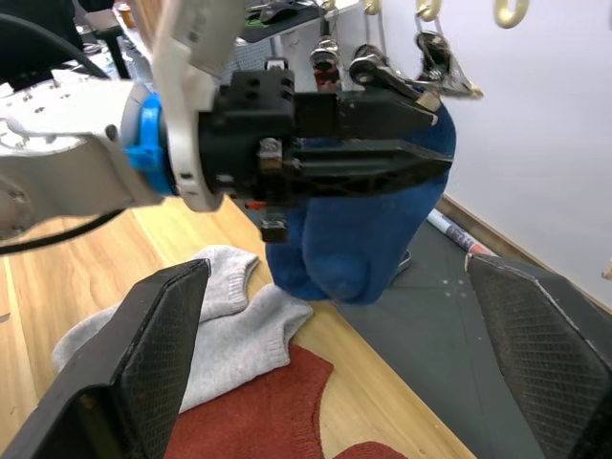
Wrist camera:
Which is the more distant of pixel column 106, row 116 and pixel column 6, row 288?
pixel column 6, row 288

Which is the more distant of pixel column 546, row 344 and pixel column 230, row 353?
pixel column 230, row 353

Which is the more distant of pixel column 1, row 299 and pixel column 36, row 220?
pixel column 1, row 299

How long would a straight line from pixel column 1, row 299 to pixel column 546, row 344 be (millimetres)? Just the number.
476

how far away is pixel column 127, row 159 from the camera in this shot
Measure in millimetres. Just the number.
163

